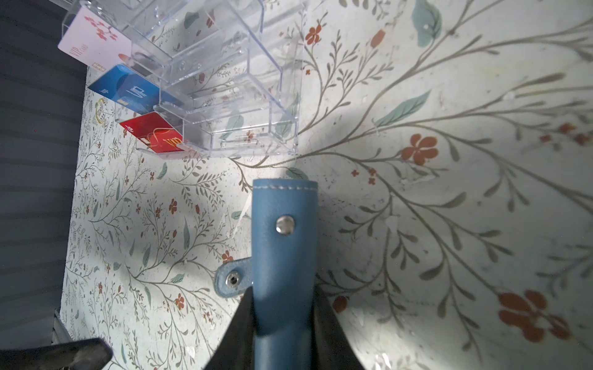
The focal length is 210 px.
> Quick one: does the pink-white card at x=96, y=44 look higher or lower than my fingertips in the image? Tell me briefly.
The pink-white card at x=96, y=44 is higher in the image.
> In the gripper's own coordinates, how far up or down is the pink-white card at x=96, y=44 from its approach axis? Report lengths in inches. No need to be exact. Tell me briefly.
Move the gripper 4 in up.
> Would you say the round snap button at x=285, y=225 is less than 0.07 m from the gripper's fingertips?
Yes
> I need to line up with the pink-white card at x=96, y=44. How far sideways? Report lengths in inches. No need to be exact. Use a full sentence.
The off-center distance of the pink-white card at x=96, y=44 from the gripper centerline is 6 in to the left.
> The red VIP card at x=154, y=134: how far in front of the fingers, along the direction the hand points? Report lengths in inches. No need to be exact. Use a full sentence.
Moving straight along its axis, the tool tip reaches the level of the red VIP card at x=154, y=134 after 6 in.
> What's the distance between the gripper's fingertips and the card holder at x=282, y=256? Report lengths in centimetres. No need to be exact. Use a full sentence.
The distance from the fingertips to the card holder at x=282, y=256 is 3 cm.
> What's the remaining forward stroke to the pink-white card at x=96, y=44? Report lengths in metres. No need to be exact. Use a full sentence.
The approach depth from the fingertips to the pink-white card at x=96, y=44 is about 0.14 m.
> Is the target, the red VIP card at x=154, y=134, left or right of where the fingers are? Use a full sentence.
To center on the red VIP card at x=154, y=134, the arm must translate left.
